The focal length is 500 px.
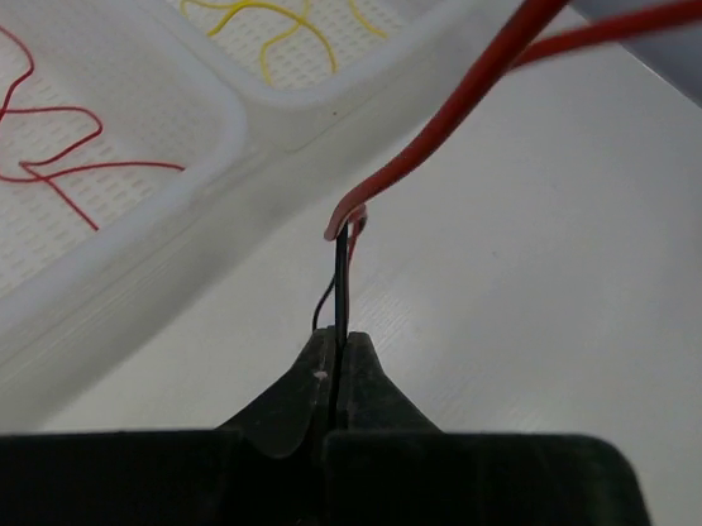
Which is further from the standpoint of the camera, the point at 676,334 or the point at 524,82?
the point at 524,82

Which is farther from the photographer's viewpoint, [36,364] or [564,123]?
[564,123]

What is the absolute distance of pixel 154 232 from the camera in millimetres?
251

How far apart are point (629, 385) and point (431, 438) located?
38.1 centimetres

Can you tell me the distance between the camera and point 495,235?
38.9 centimetres

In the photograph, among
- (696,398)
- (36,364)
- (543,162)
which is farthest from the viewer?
(543,162)

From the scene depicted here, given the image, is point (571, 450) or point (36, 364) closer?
point (571, 450)

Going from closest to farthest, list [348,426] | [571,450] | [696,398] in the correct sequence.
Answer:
[571,450], [348,426], [696,398]

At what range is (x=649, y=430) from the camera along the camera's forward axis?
1.108 ft

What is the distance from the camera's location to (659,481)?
0.324 m

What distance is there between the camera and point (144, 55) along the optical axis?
1.008 ft

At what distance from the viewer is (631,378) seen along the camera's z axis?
35.2 centimetres

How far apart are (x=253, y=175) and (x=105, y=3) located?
13.9cm

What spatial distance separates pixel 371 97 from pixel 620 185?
0.229 meters

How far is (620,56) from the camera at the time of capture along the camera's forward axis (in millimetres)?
494

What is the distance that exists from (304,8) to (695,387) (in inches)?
17.74

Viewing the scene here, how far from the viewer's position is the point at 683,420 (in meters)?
0.344

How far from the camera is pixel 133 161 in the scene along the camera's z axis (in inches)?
14.46

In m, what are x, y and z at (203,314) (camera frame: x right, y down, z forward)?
(-0.100, 0.035, 0.335)

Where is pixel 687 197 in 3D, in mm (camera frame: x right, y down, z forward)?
(297, -58, 429)

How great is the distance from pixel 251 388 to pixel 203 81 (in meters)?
0.188

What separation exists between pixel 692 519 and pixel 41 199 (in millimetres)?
495

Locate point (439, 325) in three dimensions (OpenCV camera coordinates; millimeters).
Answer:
(63, 45, 352)
